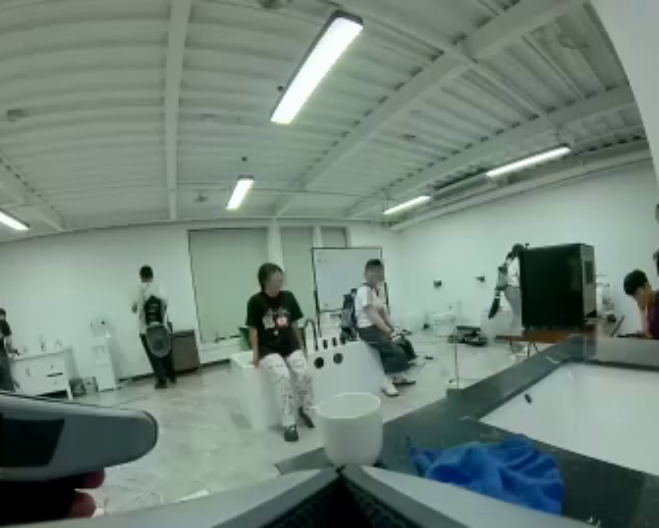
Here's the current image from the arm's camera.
Which sits further from the lens, the mug @ (348,424) or the point at (91,358)? -> the point at (91,358)
How far do you reckon the point at (391,462) is from the point at (202,385)? Roughly is fine. -> 14 feet
What distance is the point at (416,391) from the camera at? Roughly is fine. -> 9 feet
